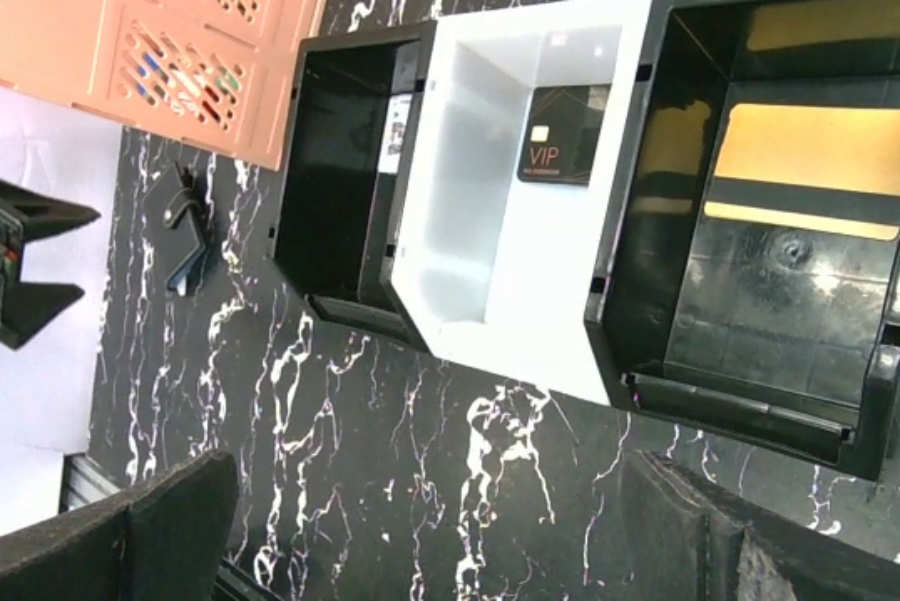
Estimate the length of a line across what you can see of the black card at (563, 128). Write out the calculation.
True span: about 5.5 cm
Edge pixels: (553, 183), (571, 86)
Apparent span = sqrt((571 - 553)^2 + (183 - 86)^2) = 99 px
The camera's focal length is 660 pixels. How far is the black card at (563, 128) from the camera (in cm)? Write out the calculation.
Distance = focal length * true span / apparent span = 660 * 5.5 / 99 = 36.7 cm
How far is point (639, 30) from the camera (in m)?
0.27
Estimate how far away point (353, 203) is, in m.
0.47
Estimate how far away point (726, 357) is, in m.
0.32
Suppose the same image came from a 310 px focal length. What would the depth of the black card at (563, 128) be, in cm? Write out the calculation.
Distance = focal length * true span / apparent span = 310 * 5.5 / 99 = 17.2 cm
